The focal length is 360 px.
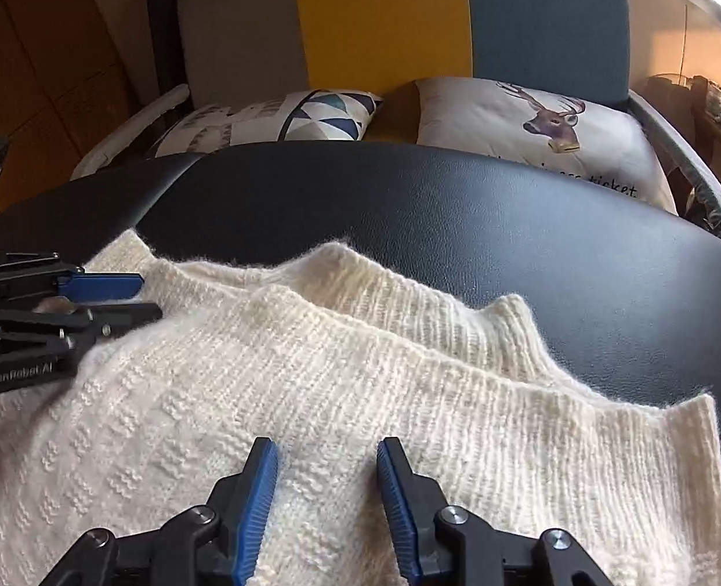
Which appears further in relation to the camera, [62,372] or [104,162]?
[104,162]

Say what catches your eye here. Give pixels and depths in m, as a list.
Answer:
- sweater (334, 388): 0.141 m
- dark bench (566, 237): 0.239 m

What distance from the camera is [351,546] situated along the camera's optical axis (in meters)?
0.093

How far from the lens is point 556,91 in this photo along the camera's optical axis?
0.619 metres

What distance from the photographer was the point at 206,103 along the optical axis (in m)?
0.856

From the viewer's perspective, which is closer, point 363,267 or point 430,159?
point 363,267

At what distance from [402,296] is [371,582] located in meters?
0.131

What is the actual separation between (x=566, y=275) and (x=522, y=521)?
6.68 inches

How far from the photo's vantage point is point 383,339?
6.41 inches

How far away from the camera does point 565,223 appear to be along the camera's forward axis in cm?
24.9

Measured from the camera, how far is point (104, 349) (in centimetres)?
15.2

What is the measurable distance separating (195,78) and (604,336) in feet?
3.553

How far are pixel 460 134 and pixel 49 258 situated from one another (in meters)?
0.599

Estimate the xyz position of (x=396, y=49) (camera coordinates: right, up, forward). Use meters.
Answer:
(0.095, 0.562, 0.675)

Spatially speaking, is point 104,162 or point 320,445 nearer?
point 320,445

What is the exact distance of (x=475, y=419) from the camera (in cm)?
13.3

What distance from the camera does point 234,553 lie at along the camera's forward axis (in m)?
0.058

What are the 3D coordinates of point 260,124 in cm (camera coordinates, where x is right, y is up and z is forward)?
(-18.4, 33.9, 62.9)
